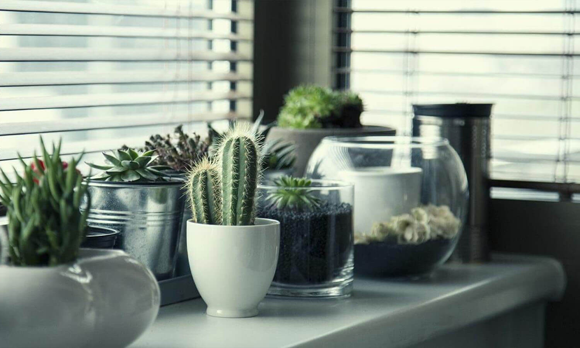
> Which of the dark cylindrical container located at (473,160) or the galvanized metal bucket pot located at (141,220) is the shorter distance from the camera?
galvanized metal bucket pot
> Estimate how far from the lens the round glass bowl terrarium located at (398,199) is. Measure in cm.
168.5
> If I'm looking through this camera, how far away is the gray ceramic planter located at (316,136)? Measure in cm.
189.1
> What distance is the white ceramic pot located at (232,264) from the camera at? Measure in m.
1.452
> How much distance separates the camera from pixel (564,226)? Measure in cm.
194.7
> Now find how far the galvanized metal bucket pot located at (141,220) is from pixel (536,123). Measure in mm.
746
